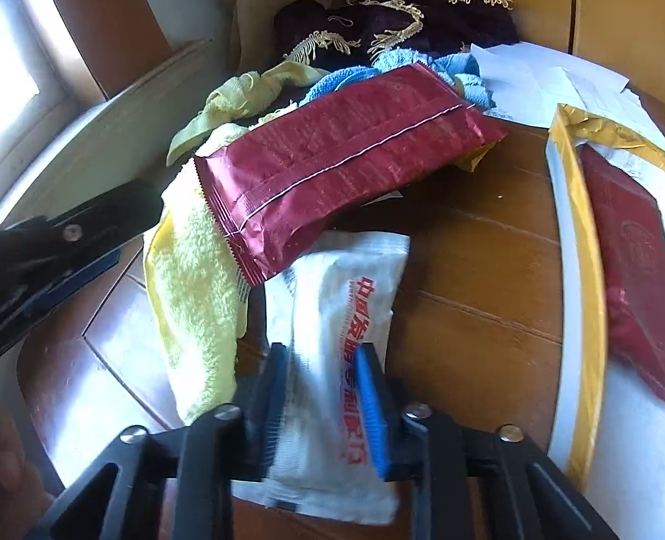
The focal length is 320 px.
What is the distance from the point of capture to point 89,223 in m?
0.070

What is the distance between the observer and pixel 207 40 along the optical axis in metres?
0.291

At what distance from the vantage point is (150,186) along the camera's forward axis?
9.4 centimetres

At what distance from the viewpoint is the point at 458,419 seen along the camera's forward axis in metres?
0.121

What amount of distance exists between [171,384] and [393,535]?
0.128 meters

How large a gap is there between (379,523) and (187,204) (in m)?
0.180

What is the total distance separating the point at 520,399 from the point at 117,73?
0.425 m

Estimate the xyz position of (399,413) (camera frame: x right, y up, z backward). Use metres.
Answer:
(0.019, -0.040, -0.080)

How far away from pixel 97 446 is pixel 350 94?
0.268 metres

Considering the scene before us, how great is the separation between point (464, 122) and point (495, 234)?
0.071m

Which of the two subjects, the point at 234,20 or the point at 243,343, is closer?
the point at 243,343

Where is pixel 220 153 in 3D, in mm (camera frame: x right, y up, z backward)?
(-60, 63, -155)

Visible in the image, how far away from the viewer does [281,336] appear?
0.138m

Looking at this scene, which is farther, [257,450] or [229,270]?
[229,270]

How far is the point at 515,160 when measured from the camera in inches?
8.02

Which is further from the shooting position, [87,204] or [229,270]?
[229,270]

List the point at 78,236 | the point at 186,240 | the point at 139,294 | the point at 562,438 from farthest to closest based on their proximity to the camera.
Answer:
the point at 139,294 > the point at 186,240 > the point at 562,438 > the point at 78,236

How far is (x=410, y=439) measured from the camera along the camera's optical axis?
72 mm

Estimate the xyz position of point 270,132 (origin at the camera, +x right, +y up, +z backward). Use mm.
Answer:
(-33, 74, -156)

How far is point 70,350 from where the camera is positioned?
0.177 meters

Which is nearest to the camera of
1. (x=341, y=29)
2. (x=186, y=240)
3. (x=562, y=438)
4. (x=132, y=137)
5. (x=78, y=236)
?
(x=78, y=236)

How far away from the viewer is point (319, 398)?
11.4cm

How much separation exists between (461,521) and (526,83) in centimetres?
41.8
